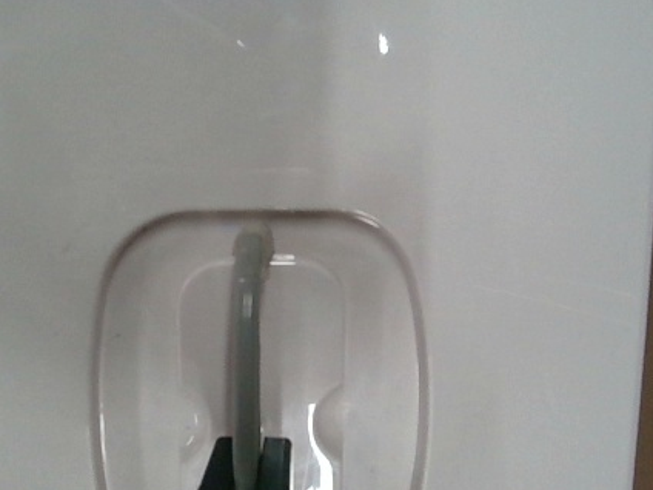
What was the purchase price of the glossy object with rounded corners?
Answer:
The photo cannot show its price.
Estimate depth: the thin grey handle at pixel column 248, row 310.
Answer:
About 15 centimeters.
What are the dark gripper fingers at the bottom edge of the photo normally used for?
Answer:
Grasping and holding objects.
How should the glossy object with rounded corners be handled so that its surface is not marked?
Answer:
It should be held gently and not dragged against rough or sharp surfaces.
